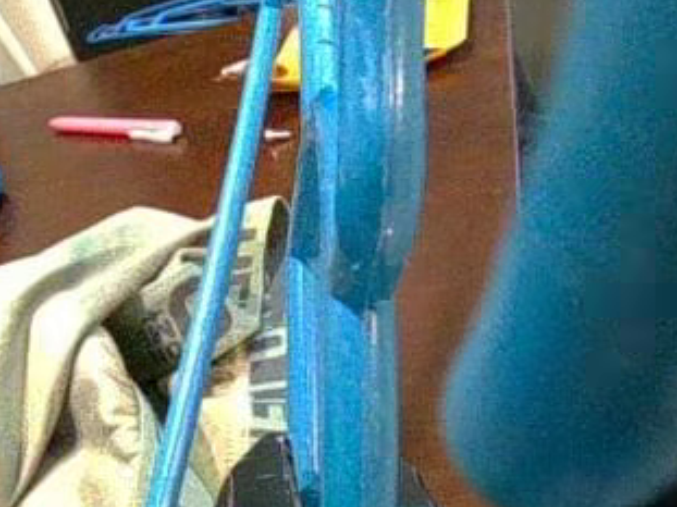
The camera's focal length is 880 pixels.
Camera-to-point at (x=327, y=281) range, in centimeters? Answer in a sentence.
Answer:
Its depth is about 6.9 cm.
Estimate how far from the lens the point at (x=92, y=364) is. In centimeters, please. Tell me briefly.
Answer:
24.3 cm or so.
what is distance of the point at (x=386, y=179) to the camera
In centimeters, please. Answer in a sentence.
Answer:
It's 6.6 cm away.
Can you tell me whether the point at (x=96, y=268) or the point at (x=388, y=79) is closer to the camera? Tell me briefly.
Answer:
The point at (x=388, y=79).
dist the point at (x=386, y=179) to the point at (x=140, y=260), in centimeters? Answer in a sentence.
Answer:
That's roughly 22.2 cm.
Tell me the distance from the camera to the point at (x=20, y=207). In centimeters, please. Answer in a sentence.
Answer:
It's about 49.9 cm away.
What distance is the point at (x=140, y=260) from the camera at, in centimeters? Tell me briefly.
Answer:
Around 27.8 cm.
